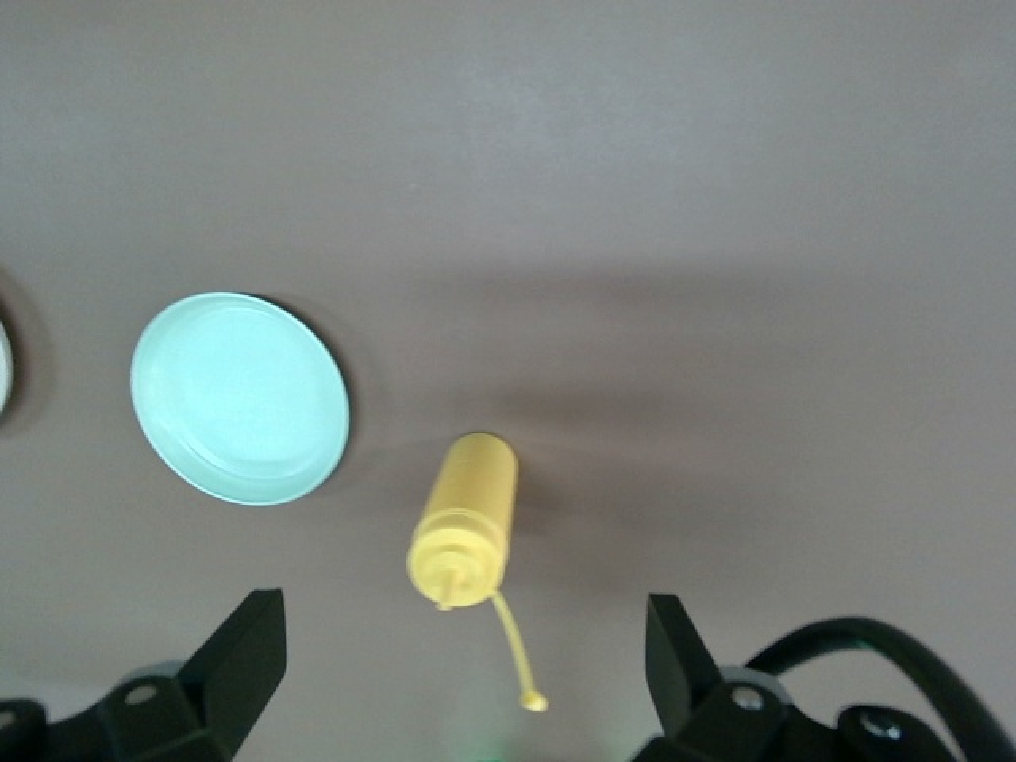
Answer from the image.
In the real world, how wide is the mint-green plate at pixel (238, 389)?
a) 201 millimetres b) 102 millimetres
a
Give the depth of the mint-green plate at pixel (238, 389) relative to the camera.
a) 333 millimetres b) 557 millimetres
b
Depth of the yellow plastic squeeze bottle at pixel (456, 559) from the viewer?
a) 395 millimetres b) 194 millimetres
a
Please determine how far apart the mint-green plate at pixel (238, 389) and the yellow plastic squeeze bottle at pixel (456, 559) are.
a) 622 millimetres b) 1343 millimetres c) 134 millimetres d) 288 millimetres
d
